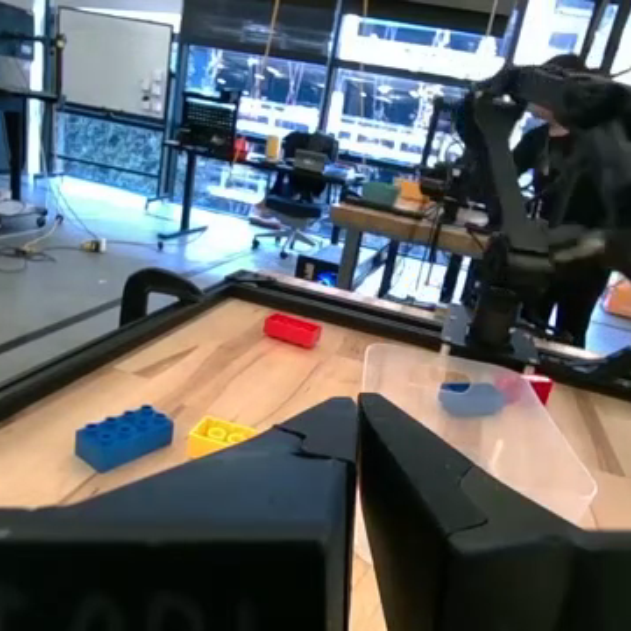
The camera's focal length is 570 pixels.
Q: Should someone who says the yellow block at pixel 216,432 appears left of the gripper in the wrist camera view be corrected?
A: no
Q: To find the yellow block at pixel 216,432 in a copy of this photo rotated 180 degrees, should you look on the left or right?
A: right
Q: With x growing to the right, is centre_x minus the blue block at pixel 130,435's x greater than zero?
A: yes
